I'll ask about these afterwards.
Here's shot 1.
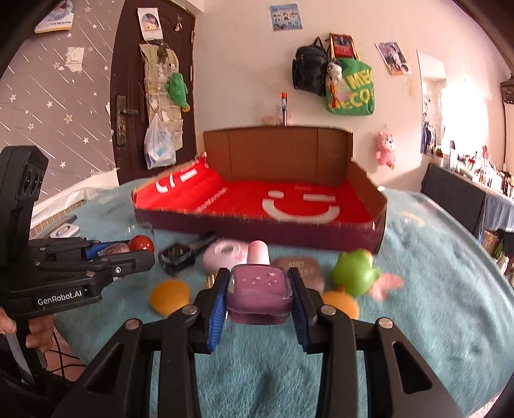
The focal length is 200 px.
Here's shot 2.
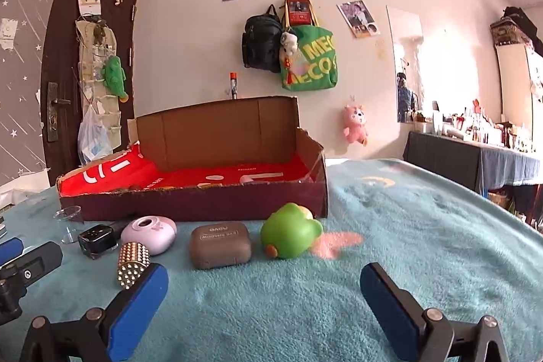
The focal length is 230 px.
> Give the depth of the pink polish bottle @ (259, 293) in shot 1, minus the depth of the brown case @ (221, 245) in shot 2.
-2.7 inches
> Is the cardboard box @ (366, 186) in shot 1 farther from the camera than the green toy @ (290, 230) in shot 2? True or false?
true
